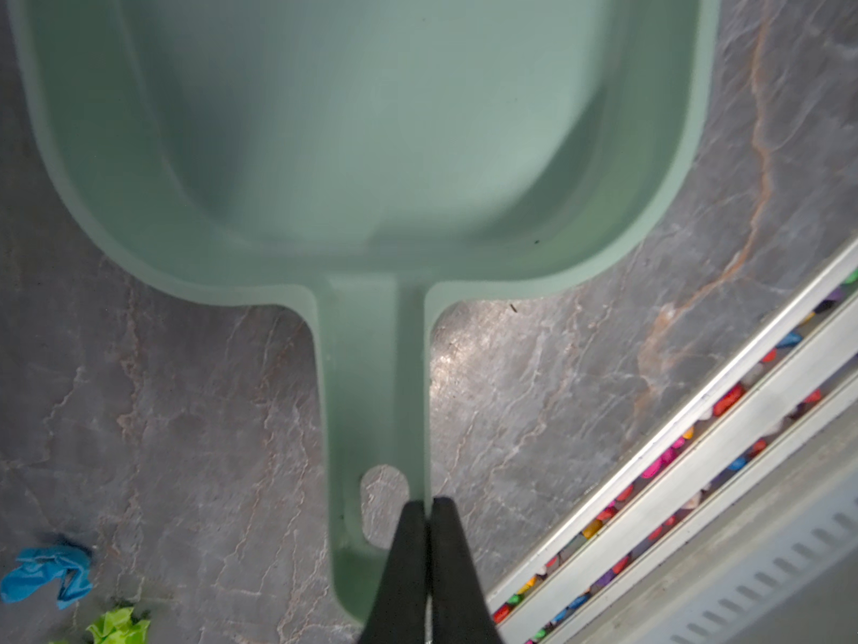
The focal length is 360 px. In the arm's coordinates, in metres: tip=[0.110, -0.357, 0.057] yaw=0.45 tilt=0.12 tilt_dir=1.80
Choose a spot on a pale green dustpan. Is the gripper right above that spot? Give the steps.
Pale green dustpan: at (355, 162)
Going straight down, the gripper lands at: (413, 413)
Offset right in the image ~ -0.016 m
Offset up in the image ~ 0.083 m
Image right, in the arm's axes = (cos(yaw), sin(yaw)) = (cos(0.45), sin(0.45)) = (0.900, 0.435)
Image up, in the arm's axes = (-sin(yaw), cos(yaw)) = (-0.435, 0.900)
Move = offset right * image right + offset up * image up = -0.016 * (0.900, 0.435) + 0.083 * (-0.435, 0.900) = (-0.051, 0.068) m
Goal = tip + move = (0.110, -0.357) + (-0.051, 0.068) = (0.059, -0.289) m
Length of the move = sqrt((-0.051)**2 + 0.068**2) = 0.085 m
Lined up (within 0.02 m)? 0.085 >= 0.02, so no
